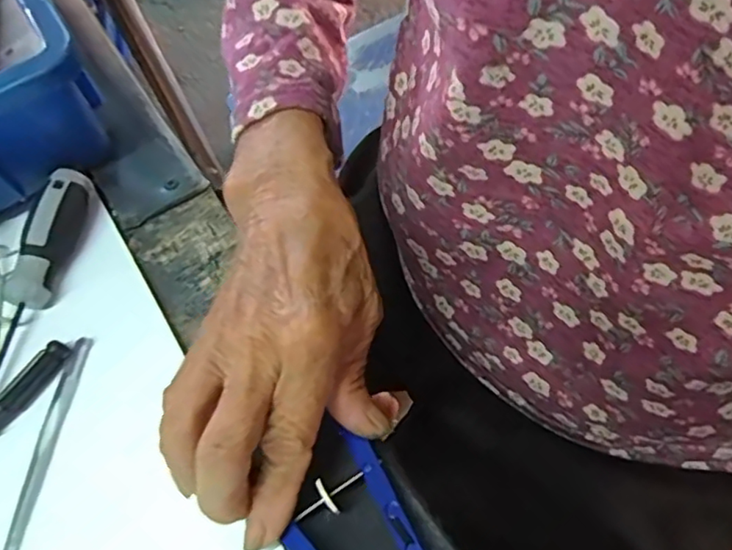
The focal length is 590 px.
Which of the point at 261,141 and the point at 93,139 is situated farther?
the point at 93,139

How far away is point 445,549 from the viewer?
0.219 meters

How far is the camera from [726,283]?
0.629 ft

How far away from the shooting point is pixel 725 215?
0.557 ft

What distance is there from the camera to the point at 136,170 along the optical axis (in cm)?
36.6

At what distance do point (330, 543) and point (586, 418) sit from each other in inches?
5.19

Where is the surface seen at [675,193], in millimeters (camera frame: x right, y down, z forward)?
(99, -26, 181)

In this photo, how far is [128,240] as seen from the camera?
0.346 m

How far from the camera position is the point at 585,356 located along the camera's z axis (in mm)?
257

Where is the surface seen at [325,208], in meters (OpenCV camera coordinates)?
(-0.015, -0.027, 0.244)

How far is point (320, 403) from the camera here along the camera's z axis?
0.221m

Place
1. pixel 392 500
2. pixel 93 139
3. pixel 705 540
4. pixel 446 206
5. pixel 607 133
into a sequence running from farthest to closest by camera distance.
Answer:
pixel 93 139 → pixel 705 540 → pixel 446 206 → pixel 392 500 → pixel 607 133

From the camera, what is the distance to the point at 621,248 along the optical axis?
0.690 ft

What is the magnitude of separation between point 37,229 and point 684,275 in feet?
1.014

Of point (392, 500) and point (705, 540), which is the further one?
point (705, 540)

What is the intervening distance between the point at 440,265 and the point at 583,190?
93mm

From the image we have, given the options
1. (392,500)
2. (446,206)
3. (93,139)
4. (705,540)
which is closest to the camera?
(392,500)

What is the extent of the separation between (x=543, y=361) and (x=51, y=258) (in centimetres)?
25.7

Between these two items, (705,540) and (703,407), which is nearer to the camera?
(703,407)

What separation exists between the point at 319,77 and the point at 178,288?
131mm

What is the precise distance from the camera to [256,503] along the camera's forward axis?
223 millimetres

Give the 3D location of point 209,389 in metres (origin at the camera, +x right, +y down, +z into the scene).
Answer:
(-0.056, 0.042, 0.222)

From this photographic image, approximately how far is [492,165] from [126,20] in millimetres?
774
